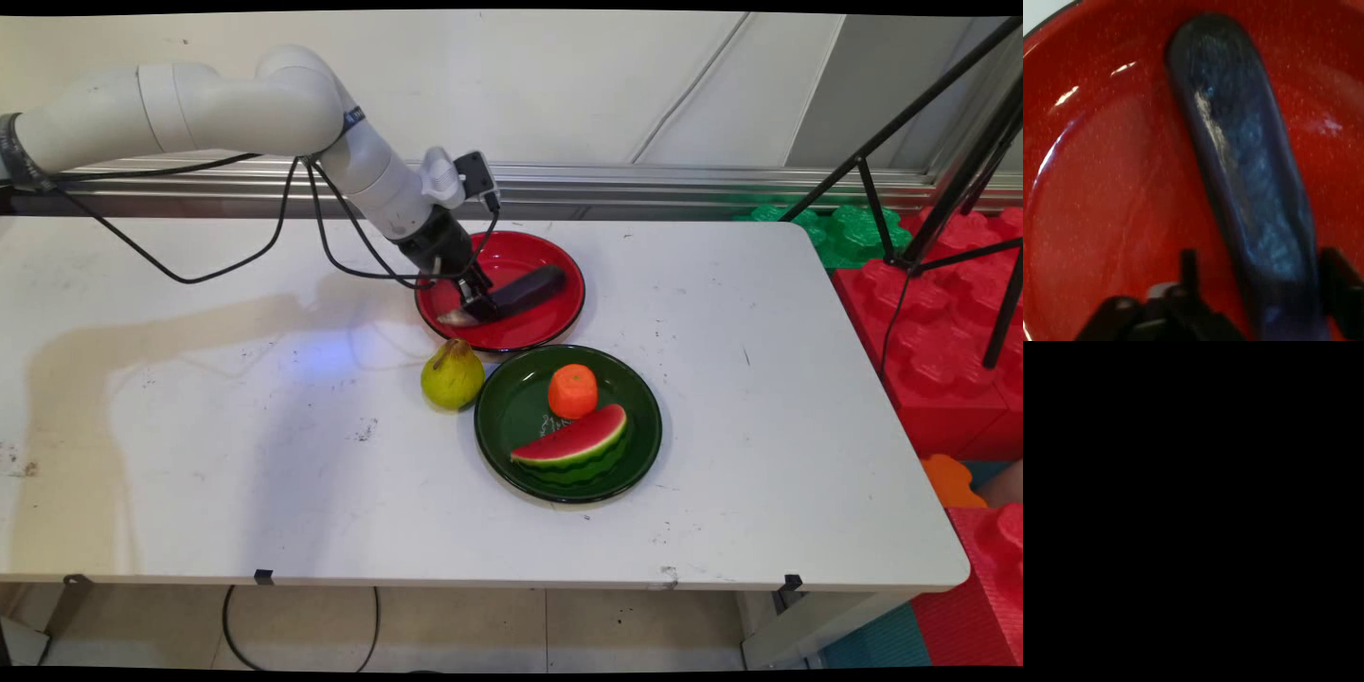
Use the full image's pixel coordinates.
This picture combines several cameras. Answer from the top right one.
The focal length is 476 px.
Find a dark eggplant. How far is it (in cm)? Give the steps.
Location: (1250, 182)
Endpoints: (1209, 198), (1297, 168)
Size in the image = sqrt((1297 - 1209)^2 + (198 - 168)^2) = 93 px
Real size: about 3.9 cm
Distance from the camera = focal length * real size / size in the image = 476 * 3.9 / 93 = 20.0 cm
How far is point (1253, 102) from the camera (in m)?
0.201
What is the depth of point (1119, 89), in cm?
24.2
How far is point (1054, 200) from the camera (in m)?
0.235
